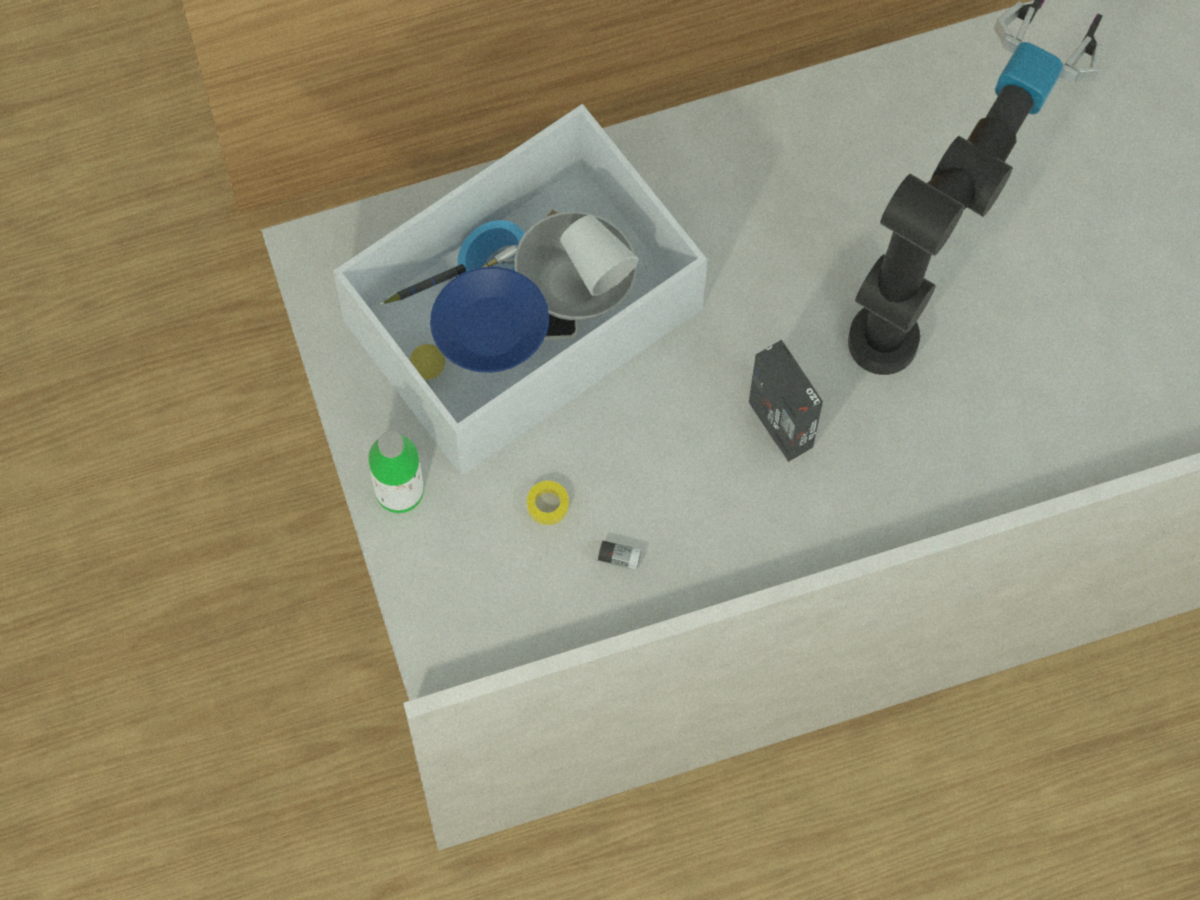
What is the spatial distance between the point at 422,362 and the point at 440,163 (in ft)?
3.149

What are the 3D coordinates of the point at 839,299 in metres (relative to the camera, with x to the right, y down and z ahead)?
(0.308, -0.193, 4.032)

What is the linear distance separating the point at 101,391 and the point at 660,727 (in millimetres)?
1078

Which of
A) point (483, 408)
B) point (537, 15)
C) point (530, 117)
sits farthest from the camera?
point (530, 117)

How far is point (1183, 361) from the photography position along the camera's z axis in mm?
4006

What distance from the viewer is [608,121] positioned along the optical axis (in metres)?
4.877

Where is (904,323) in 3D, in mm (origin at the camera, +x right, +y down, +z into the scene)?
(371, -154, 3823)

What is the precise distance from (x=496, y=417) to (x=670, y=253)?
0.323 m

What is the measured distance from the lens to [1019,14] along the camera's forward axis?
150.45 inches

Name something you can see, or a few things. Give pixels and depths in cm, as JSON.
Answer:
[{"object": "plug", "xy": [502, 256], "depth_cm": 391.4}, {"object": "cup", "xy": [597, 254], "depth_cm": 386.9}]

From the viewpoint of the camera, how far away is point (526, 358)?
12.611ft

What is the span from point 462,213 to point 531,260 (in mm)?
106

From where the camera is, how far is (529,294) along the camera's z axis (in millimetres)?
3889

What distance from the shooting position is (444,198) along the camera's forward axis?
3890 millimetres

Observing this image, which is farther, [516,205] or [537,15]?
[537,15]

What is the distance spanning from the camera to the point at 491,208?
13.142 ft

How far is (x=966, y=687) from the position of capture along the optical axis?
459.2 cm

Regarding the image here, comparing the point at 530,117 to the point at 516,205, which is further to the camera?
the point at 530,117
